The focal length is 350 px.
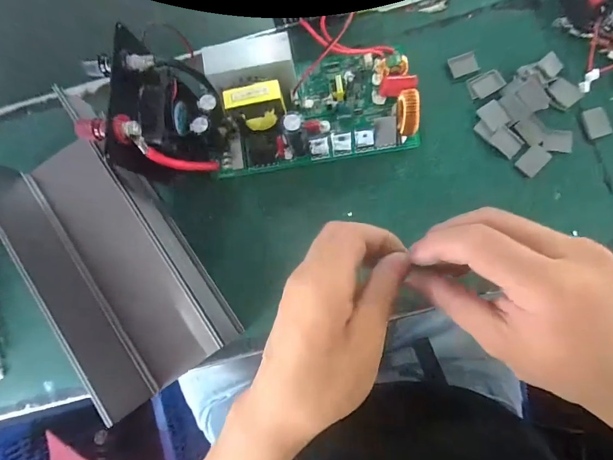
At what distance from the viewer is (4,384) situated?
314mm

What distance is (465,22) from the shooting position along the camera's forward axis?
316 mm

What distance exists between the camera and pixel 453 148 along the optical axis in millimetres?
306

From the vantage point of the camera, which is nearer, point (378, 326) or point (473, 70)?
point (378, 326)

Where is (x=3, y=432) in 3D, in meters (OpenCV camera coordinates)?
(-0.664, 0.445, 0.765)

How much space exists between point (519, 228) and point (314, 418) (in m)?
0.145

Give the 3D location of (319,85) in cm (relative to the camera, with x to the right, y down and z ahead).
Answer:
(1.2, -13.1, 31.7)

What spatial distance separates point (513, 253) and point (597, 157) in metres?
0.216

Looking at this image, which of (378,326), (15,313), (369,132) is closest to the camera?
(378,326)

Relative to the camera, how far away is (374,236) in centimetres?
20.9

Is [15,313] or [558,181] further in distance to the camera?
[15,313]

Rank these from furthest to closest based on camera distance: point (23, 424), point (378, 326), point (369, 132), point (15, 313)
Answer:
1. point (23, 424)
2. point (15, 313)
3. point (369, 132)
4. point (378, 326)

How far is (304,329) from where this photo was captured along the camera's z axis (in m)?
0.189

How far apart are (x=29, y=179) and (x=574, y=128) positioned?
0.492m

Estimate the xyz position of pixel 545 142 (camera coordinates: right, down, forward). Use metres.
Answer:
(0.205, -0.075, 0.299)

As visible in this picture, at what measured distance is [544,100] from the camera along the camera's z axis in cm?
29.8

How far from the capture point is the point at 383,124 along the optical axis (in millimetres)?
296

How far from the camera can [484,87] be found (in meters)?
0.307

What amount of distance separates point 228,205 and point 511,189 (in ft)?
0.807

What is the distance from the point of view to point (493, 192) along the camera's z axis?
0.302 metres

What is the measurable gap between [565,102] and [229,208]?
0.304 meters

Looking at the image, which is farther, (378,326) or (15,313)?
(15,313)

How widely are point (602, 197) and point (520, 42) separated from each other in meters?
0.152
